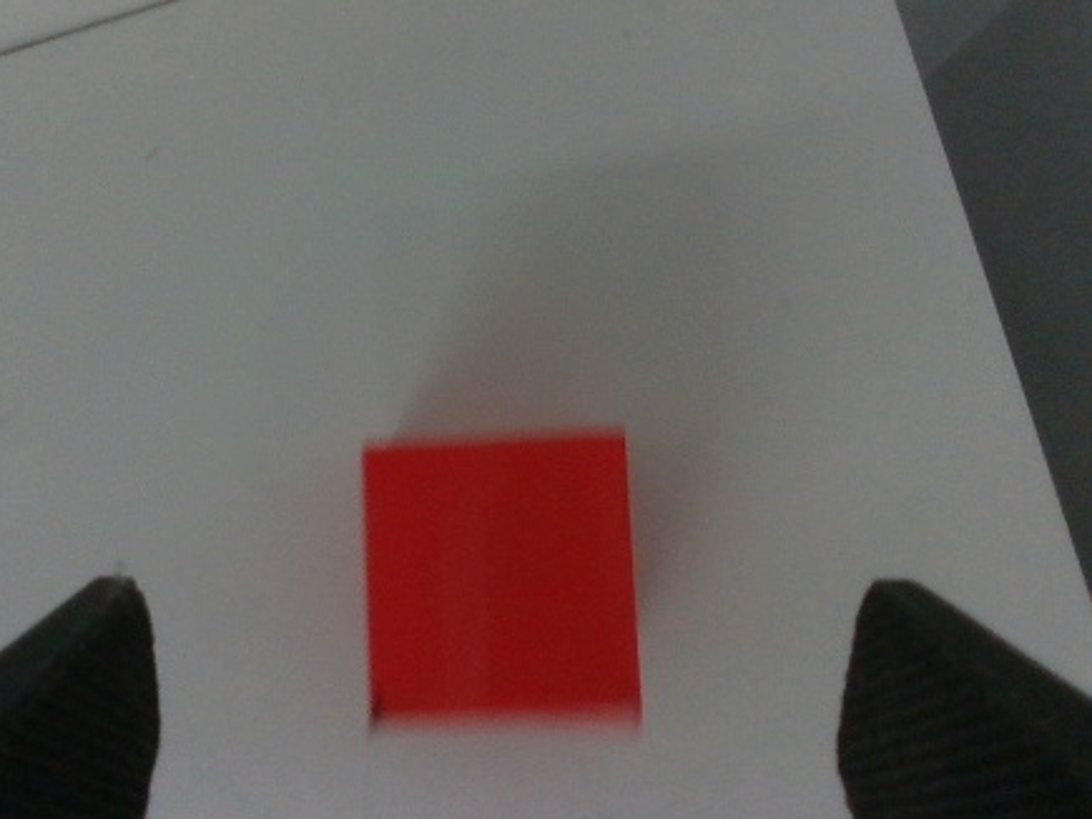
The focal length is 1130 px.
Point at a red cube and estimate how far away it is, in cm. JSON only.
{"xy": [498, 513], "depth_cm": 21.4}
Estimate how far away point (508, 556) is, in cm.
21.3
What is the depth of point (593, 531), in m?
0.213
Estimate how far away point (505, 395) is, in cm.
27.0
